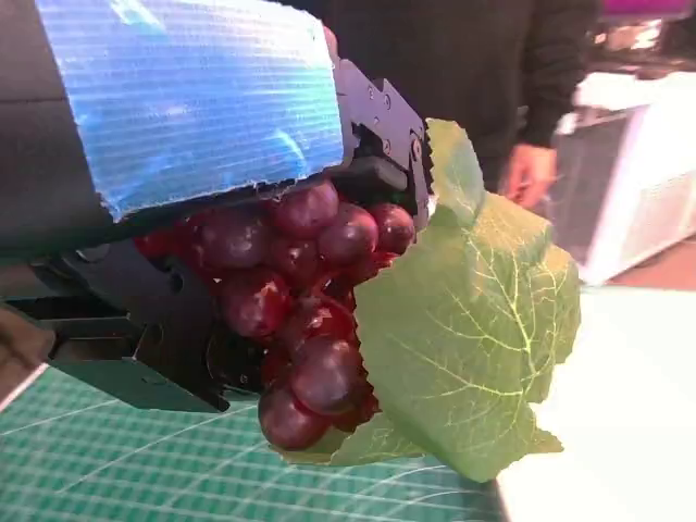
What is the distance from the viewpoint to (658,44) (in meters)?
1.734

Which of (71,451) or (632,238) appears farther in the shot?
(632,238)

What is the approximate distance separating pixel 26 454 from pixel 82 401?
4.0 centimetres

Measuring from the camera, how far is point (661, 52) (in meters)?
1.728

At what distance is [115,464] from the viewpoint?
238 millimetres

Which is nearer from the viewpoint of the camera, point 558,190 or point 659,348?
point 659,348

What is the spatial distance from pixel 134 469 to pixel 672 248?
232.4cm

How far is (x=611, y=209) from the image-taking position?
61.79 inches

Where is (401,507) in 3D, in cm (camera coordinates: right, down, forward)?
(2.8, 12.4, 21.5)

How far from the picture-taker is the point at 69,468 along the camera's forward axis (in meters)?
0.236

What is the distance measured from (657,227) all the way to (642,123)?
57.1cm

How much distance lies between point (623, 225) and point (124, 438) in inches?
71.83

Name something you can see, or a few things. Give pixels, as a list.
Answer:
- grapes (299, 295)
- broad green leaf (468, 338)

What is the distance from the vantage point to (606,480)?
22.1 cm

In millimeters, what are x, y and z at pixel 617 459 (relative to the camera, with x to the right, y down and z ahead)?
(149, 108, 233)

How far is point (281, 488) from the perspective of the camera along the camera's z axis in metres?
0.225

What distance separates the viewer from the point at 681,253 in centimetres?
186.1
